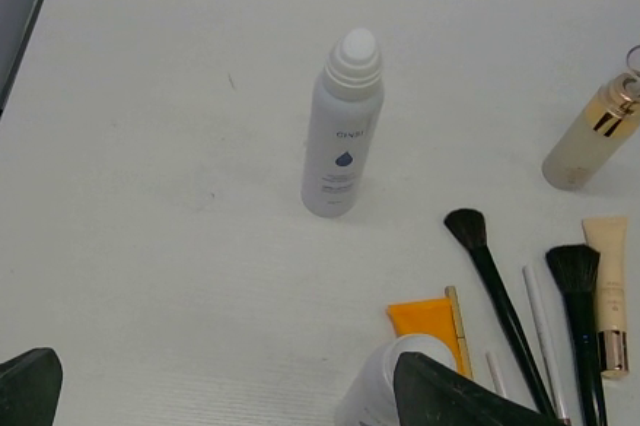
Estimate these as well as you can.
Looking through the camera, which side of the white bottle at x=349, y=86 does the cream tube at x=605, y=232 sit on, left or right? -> right
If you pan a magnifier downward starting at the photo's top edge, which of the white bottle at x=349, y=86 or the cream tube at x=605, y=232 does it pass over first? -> the white bottle
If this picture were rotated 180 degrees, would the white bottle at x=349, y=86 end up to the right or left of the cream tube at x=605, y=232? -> right
